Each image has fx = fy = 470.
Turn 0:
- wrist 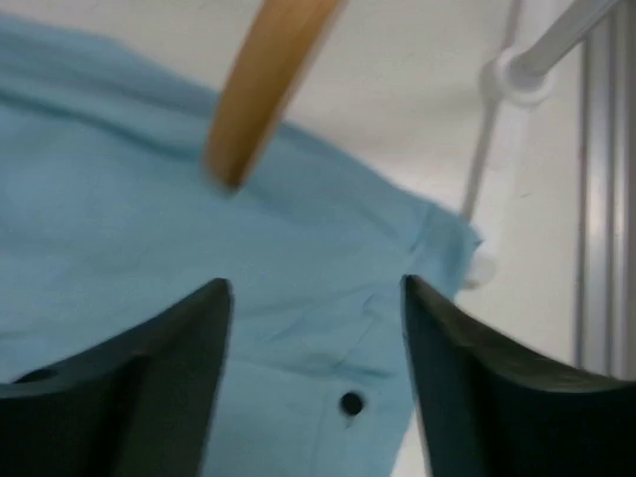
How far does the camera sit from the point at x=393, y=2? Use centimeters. Close to 41.5 cm.
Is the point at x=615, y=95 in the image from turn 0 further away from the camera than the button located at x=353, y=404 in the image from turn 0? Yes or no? yes
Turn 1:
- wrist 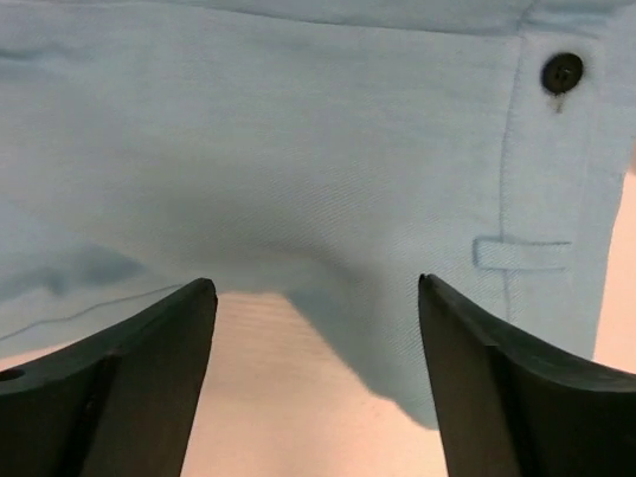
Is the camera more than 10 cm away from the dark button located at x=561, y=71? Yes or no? yes
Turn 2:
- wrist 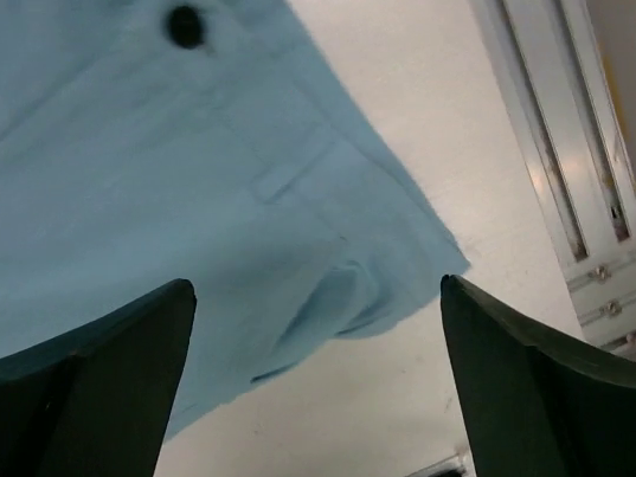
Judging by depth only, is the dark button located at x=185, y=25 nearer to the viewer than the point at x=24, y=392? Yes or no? no
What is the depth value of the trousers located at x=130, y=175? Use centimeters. About 25.1 cm.
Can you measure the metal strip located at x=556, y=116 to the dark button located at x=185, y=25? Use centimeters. About 20.3 cm.
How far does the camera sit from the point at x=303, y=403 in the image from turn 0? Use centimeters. About 36.3 cm from the camera.
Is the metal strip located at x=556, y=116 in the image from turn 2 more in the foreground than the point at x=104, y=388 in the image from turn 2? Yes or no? no
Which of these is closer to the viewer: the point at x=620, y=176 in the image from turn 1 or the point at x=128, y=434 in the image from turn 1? Should be the point at x=128, y=434 in the image from turn 1.
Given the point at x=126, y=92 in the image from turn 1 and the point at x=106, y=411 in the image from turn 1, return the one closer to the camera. The point at x=106, y=411 in the image from turn 1, it seems.
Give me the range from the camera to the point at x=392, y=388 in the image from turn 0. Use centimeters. Roughly 37.2 cm from the viewpoint.
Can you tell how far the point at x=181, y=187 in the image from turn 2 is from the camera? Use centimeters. I'd estimate 25.4 cm.
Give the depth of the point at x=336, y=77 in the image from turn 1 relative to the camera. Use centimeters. I'd estimate 21.6 cm.
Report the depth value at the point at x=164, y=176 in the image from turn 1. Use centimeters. The depth is 22.7 cm.
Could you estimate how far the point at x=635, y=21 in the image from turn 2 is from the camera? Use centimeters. 22.7 cm from the camera.
